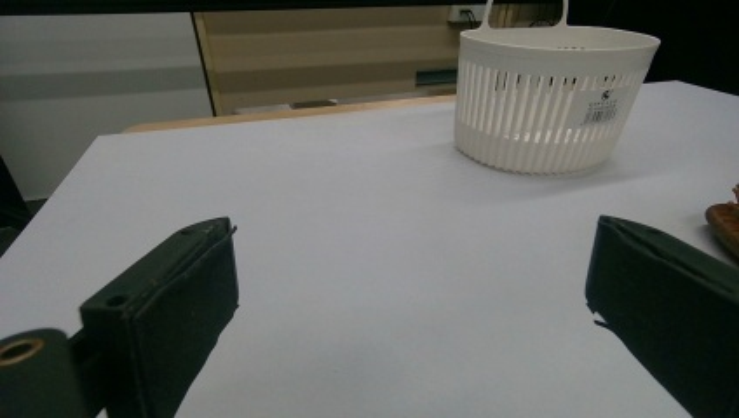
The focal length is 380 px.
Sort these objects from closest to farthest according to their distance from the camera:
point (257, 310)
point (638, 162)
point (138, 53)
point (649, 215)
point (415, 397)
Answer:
point (415, 397) < point (257, 310) < point (649, 215) < point (638, 162) < point (138, 53)

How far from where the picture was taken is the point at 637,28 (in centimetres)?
128.2

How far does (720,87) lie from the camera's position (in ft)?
3.884

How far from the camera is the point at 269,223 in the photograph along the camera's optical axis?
0.260 m

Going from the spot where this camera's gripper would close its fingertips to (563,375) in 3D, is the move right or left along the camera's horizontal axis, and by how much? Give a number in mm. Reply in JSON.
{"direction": "right", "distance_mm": 75}

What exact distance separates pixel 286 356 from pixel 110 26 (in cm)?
137.5

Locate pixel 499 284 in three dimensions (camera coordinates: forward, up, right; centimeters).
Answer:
(21.1, -4.2, 7.2)

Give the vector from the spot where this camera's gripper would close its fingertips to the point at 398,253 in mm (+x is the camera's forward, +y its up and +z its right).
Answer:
(120, -20, 8)

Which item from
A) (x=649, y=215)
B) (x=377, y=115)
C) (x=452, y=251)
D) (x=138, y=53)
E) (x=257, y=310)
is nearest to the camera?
(x=257, y=310)

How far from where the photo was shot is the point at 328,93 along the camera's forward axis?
149.5 cm

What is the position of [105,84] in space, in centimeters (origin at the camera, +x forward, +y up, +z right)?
(121.5, 40.4, -85.7)

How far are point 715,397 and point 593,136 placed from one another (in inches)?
11.18

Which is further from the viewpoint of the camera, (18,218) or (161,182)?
(18,218)

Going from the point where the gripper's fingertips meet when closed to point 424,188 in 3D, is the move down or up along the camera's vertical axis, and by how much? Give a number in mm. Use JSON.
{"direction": "up", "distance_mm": 24}

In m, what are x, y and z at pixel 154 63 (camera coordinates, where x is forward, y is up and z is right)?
(1.228, 0.477, -0.706)

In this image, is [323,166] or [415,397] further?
[323,166]

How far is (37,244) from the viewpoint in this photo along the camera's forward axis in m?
0.239

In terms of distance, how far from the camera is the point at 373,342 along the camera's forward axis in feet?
0.584

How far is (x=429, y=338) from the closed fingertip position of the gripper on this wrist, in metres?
0.087

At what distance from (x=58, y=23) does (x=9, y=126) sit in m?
0.380

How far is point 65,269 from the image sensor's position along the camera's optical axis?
0.220 metres

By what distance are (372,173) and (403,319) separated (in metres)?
0.161

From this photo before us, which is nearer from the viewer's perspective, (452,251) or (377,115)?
(452,251)

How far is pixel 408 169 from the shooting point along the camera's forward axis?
331 millimetres

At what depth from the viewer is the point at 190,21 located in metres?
1.201

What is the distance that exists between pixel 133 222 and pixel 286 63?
125.0 cm

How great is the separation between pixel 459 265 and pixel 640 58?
0.697 ft
